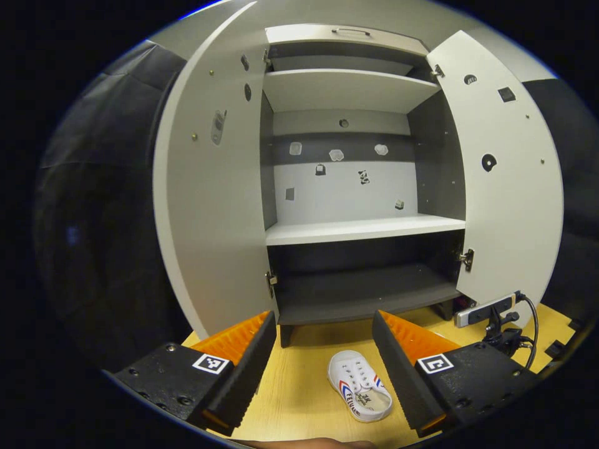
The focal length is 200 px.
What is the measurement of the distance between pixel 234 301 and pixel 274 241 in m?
0.187

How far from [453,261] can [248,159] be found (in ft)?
1.770

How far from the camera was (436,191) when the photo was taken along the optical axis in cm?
48.1

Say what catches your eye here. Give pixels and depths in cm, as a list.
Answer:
- open shoe cabinet (362, 231): 37.7 cm

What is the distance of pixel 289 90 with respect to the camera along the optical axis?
443mm

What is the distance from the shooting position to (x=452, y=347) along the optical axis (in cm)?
6.4

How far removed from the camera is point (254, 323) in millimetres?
124

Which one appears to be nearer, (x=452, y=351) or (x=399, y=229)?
(x=452, y=351)

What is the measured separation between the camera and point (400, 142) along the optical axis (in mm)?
585

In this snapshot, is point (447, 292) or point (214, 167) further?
point (447, 292)

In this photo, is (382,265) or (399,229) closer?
(399,229)

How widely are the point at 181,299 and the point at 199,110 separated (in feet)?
0.594

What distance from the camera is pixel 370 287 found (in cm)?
47.1

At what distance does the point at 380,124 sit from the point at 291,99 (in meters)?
0.322

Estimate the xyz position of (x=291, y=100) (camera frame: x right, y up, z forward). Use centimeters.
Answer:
(-4.1, 43.7, 50.7)

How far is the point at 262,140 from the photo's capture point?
455 millimetres

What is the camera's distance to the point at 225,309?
174mm

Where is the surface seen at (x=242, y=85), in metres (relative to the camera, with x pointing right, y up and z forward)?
(-0.097, 0.240, 0.226)
